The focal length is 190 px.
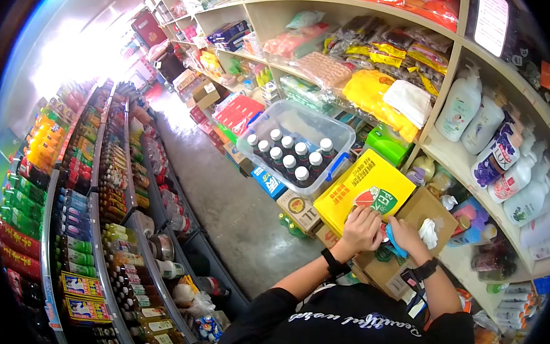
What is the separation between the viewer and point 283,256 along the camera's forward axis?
1439 millimetres

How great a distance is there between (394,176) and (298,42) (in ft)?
2.147

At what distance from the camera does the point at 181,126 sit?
8.144 feet

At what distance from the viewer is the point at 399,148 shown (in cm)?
56.7

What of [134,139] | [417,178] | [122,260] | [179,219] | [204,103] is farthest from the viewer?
[134,139]

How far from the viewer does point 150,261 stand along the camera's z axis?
794 millimetres

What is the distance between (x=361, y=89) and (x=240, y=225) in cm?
145.4

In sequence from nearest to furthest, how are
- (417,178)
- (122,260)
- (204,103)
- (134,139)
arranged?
(417,178) < (122,260) < (204,103) < (134,139)

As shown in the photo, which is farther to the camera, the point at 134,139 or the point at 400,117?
the point at 134,139

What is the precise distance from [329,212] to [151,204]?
1506 millimetres

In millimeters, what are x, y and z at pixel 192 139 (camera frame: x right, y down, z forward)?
(-1082, -423, 2344)

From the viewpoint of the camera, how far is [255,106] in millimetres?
1079

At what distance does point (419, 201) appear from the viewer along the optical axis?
479mm

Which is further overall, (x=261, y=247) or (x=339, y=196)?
(x=261, y=247)

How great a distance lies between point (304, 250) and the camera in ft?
4.664

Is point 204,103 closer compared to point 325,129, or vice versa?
point 325,129

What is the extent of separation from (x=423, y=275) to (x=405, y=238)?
113 millimetres

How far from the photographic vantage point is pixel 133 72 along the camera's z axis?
3180mm

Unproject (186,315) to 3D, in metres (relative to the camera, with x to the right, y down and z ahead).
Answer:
(-0.505, 0.794, 0.762)

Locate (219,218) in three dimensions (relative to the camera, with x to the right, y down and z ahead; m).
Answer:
(-0.533, 0.442, 1.745)

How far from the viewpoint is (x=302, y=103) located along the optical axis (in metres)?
0.890

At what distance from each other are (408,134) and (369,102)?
0.163 meters

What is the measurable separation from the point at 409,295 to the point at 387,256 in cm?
24.7
